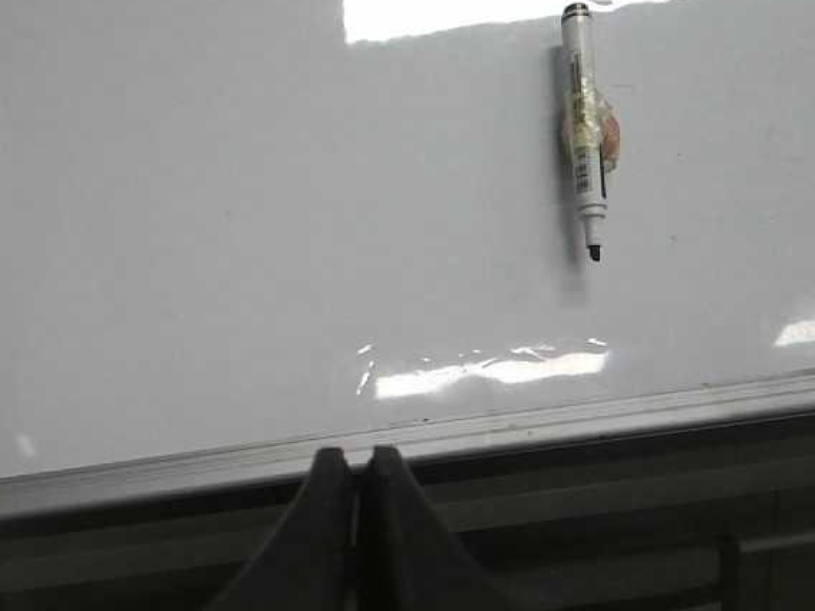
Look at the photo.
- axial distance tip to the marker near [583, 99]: 27 cm
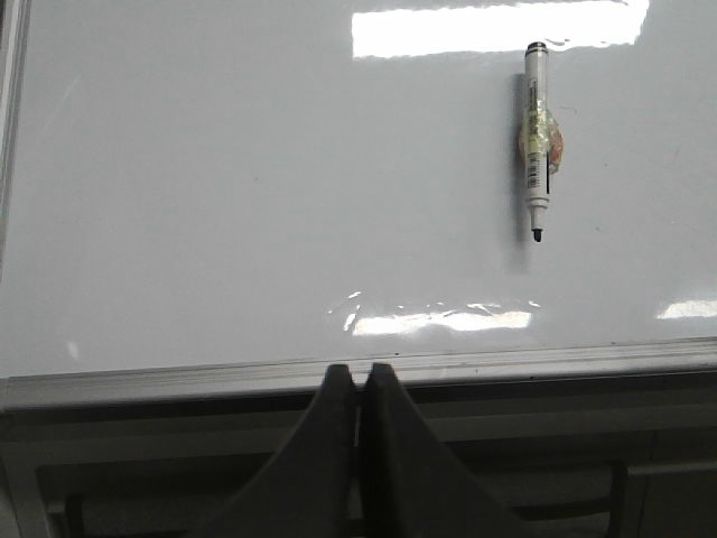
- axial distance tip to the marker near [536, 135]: 26 cm
